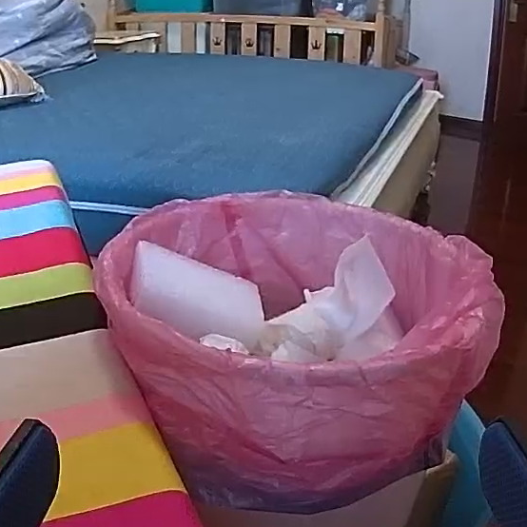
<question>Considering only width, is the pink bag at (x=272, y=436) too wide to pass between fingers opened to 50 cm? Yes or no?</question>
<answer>No</answer>
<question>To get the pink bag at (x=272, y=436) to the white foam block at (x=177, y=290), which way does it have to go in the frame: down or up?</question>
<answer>Up</answer>
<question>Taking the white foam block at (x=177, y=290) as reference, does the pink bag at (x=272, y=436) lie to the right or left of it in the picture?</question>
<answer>Right</answer>
